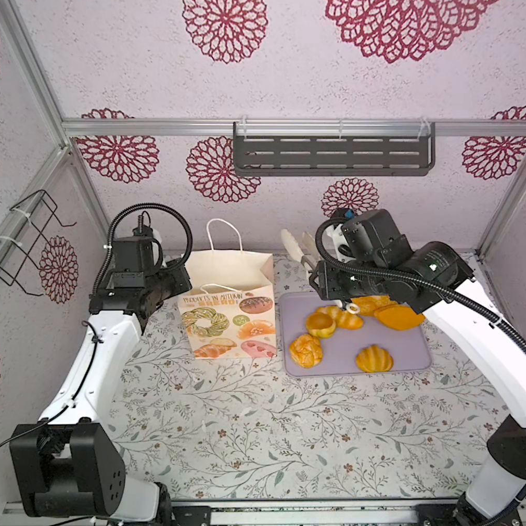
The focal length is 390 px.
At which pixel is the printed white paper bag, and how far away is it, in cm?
(227, 311), 86.5 cm
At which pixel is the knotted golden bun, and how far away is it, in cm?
(306, 350), 96.7 cm
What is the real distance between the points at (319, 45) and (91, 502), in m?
0.898
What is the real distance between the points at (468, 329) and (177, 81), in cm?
81.2
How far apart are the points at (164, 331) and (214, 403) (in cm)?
25.7
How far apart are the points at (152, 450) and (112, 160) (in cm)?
74.2
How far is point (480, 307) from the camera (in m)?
0.445
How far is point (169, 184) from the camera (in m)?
1.088
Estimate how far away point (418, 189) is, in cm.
111.6
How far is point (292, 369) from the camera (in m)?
0.972
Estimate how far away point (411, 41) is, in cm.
81.9
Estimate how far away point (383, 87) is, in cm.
89.6
